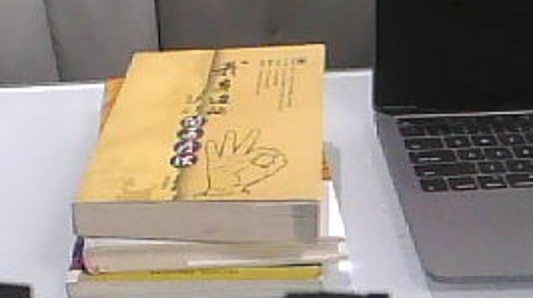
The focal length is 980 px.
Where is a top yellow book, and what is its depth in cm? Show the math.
Position in the image: (211, 141)
Endpoints: (99, 143), (321, 143)
Size in the image = 321 − 99 = 222 px
True size ≈ 14.3 cm
Distance = focal length × true size ÷ size in the image = 980 × 14.3 ÷ 222 = 63.1 cm
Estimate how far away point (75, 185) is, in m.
0.72
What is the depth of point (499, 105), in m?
0.75
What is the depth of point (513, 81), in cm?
75.0
